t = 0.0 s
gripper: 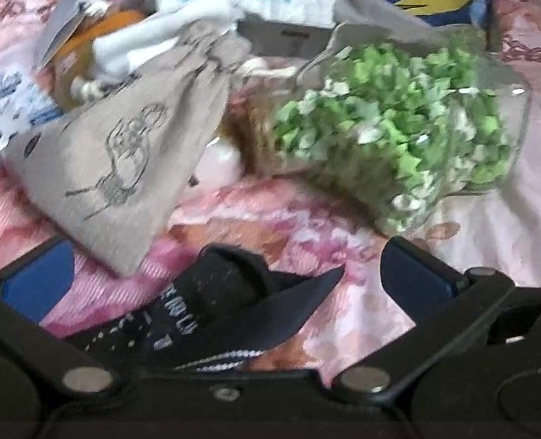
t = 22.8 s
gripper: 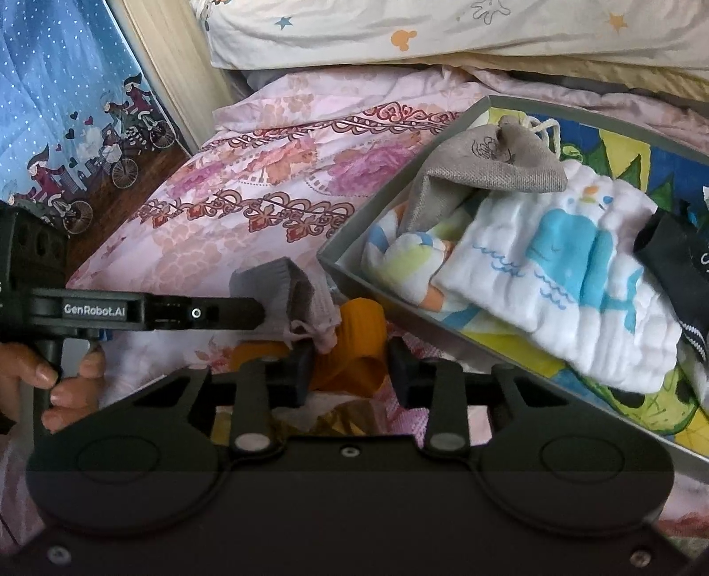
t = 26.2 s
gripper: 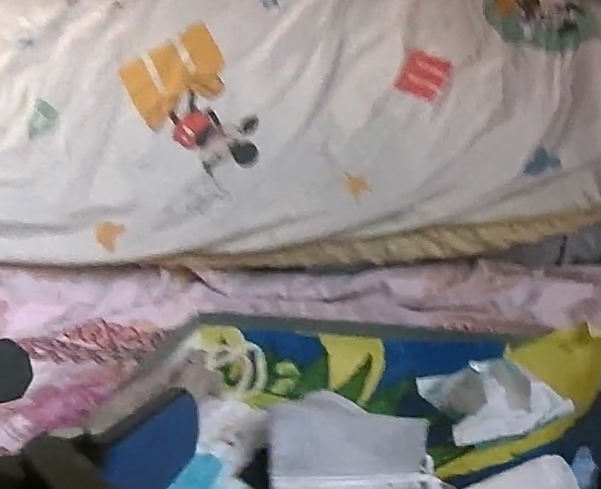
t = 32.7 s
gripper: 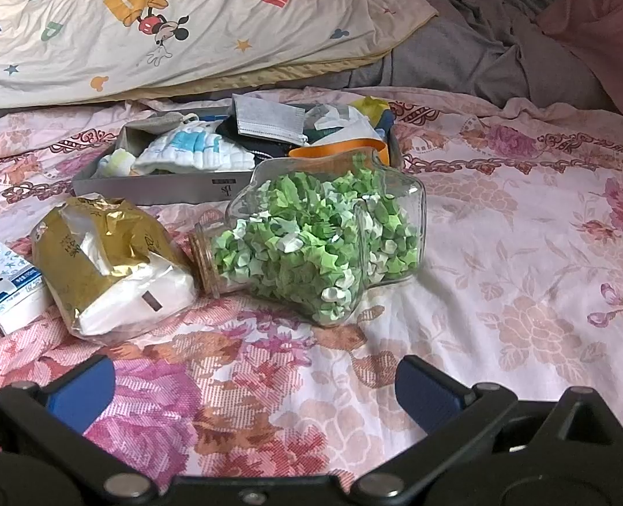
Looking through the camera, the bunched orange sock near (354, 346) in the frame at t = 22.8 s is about 13.0 cm away.
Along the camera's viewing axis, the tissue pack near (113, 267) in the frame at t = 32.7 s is 27.6 cm out.
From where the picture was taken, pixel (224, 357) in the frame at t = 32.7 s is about 27.9 cm away.
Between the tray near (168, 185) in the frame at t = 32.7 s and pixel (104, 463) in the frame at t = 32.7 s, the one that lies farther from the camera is the tray near (168, 185) in the frame at t = 32.7 s.
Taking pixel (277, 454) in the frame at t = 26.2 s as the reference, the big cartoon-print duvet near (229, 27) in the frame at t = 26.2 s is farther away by 38.7 cm.
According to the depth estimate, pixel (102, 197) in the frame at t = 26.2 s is 71.5 cm from the camera.
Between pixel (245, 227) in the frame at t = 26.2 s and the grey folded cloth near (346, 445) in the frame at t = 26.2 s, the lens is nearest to the grey folded cloth near (346, 445) in the frame at t = 26.2 s.
